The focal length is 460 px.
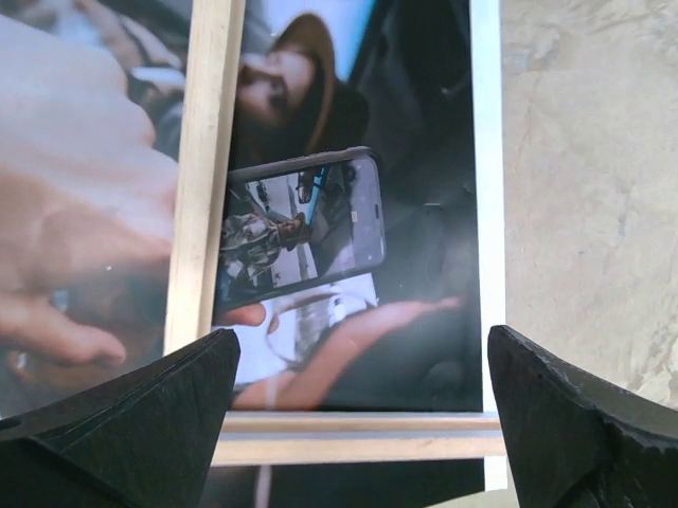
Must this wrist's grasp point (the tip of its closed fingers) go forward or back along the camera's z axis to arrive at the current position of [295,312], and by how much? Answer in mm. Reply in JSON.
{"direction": "forward", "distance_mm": 114}

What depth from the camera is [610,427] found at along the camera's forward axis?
0.066m

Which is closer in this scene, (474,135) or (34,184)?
(34,184)

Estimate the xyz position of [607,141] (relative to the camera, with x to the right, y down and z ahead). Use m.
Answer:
(0.171, -0.072, 0.273)

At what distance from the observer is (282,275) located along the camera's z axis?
25.6 centimetres

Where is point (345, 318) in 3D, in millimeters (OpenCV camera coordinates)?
(5, 37, 267)

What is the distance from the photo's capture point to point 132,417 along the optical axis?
8.9 cm

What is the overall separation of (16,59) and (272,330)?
17.2 cm

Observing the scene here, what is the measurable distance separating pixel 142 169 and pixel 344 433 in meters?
0.187

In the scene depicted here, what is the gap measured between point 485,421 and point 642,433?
258 mm

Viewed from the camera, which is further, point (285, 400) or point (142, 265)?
point (285, 400)

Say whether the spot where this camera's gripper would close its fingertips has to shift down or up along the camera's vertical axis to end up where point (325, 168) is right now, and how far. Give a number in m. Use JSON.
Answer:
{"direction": "up", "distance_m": 0.072}

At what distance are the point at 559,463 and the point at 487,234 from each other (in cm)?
19.8

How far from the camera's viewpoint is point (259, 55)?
0.750 ft

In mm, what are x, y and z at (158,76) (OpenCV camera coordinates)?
(-84, -84, 225)

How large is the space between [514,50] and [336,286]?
0.169 metres

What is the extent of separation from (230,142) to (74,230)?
0.086m

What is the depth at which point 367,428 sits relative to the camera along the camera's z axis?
0.283 metres

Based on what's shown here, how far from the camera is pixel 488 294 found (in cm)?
27.9

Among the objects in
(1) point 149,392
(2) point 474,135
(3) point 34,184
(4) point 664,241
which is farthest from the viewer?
(4) point 664,241

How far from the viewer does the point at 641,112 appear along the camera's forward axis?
0.273 meters

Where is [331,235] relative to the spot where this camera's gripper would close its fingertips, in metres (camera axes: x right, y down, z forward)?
(-0.012, -0.037, 0.107)

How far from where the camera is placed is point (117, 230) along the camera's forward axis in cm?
23.7

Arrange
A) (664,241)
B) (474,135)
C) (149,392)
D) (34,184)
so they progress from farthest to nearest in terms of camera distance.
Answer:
(664,241) → (474,135) → (34,184) → (149,392)

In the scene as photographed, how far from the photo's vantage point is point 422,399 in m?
0.288

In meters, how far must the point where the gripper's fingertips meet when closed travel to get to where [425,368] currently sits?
0.151
